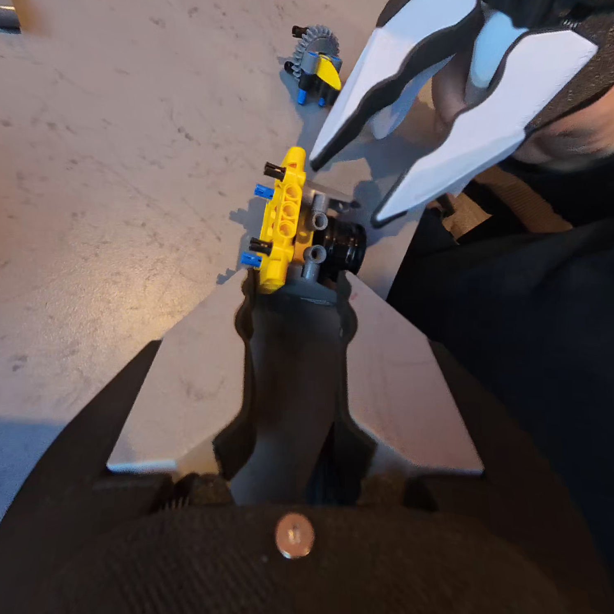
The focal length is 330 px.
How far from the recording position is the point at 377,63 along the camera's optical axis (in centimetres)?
14.3

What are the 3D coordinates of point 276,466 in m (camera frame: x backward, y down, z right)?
(-0.145, 0.070, -0.013)

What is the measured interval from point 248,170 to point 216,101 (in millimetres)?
37

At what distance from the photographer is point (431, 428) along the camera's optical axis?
2.78 inches

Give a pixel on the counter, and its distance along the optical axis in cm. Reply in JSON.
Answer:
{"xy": [96, 174], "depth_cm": 12.7}

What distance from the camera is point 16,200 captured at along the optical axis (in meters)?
0.112

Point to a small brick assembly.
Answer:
[298,234]

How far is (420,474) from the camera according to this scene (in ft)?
0.208

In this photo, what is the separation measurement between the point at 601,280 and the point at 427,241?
0.180 m

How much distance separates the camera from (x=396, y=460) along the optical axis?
0.214 feet

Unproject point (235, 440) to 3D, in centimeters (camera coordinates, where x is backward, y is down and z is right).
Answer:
(-7.0, 2.8, -1.5)

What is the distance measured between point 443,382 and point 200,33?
7.78 inches

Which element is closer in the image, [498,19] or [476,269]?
[498,19]

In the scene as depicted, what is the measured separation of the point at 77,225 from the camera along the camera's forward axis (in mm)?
121

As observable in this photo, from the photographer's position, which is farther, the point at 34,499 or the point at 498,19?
the point at 498,19

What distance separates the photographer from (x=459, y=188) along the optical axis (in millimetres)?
233

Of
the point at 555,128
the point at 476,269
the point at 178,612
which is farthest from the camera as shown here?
the point at 476,269

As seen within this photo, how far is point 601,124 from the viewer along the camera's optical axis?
0.617 feet

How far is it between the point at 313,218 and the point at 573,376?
151 mm
